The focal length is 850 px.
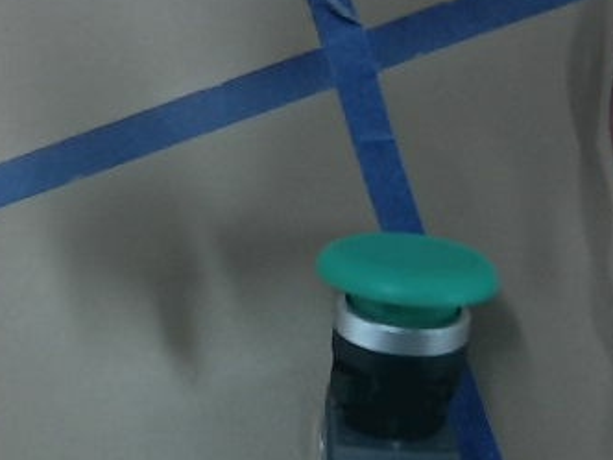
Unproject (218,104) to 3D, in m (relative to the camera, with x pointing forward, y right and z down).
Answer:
(0.197, -0.020, -0.029)

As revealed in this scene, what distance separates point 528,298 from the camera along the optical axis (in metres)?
0.204

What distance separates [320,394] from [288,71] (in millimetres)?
78

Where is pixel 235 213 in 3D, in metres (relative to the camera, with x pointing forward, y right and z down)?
(0.201, -0.017, -0.004)

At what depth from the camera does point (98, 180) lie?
7.85 inches

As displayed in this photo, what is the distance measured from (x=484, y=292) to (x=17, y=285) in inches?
4.29

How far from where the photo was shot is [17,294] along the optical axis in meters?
0.204

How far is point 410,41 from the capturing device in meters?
0.194

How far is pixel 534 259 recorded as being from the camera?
20.2 cm

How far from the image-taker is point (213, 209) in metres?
0.201

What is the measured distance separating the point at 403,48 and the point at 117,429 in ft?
0.374

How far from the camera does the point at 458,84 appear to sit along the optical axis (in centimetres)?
19.6

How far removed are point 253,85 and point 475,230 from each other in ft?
0.202

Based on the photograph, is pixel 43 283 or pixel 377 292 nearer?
pixel 377 292

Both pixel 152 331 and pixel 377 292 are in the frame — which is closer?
pixel 377 292

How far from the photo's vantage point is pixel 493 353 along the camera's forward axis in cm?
20.6

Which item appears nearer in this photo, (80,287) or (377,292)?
(377,292)

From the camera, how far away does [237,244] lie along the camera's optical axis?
0.202 m

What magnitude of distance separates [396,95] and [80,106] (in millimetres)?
73

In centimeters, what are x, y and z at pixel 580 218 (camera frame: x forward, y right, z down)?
(20.1, 6.4, -0.3)
